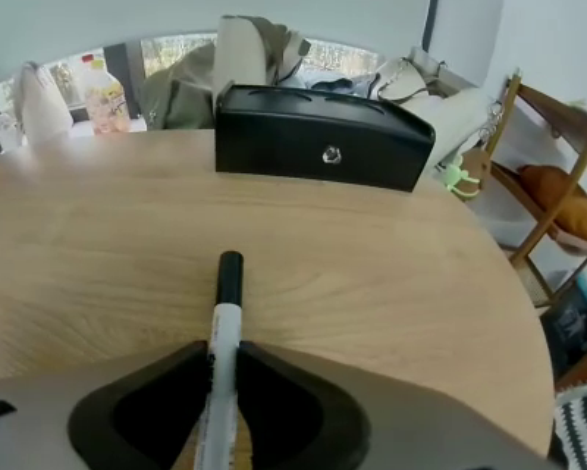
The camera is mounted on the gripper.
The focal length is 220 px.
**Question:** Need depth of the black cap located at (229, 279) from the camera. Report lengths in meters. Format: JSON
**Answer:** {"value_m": 0.125}

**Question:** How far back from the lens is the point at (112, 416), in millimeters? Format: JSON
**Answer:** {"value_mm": 36}

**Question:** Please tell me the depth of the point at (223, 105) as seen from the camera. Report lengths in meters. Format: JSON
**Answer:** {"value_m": 0.205}

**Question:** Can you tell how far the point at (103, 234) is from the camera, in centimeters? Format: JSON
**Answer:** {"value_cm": 14.7}

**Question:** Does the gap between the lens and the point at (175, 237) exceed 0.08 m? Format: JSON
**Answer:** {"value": true}

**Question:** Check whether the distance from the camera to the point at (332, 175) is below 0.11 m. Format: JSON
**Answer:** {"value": false}

